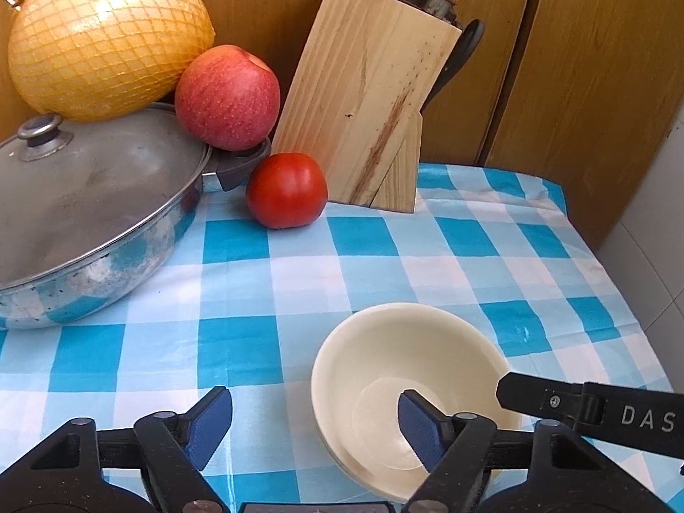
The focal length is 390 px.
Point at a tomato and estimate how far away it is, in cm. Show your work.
Pixel: (286, 194)
Opposite edges: (245, 195), (326, 185)
Apparent span = sqrt((326 - 245)^2 + (195 - 185)^2) = 82 px
Physical span: about 6.8 cm
Depth = focal length * physical span / apparent span = 390 * 6.8 / 82 = 32.3 cm
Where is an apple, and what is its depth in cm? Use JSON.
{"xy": [229, 99], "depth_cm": 22.9}
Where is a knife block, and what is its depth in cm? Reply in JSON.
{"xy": [374, 55], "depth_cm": 25.4}
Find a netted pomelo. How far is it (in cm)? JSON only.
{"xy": [103, 36], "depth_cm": 17.1}
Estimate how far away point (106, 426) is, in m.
0.21
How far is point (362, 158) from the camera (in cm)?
33.2
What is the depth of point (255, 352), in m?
0.25
